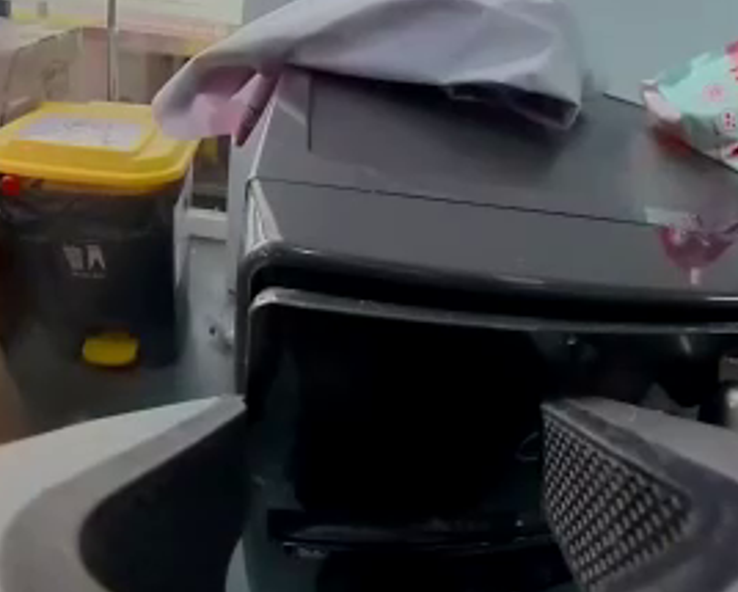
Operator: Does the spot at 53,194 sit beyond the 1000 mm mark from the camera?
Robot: no
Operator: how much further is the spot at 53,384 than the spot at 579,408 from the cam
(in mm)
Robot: 760
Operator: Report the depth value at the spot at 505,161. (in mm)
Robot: 167
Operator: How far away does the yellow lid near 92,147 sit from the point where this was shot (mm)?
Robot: 598
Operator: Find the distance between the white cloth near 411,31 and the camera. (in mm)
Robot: 206
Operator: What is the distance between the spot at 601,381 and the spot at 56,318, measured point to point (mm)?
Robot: 1037
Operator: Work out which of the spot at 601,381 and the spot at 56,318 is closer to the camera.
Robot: spot at 601,381
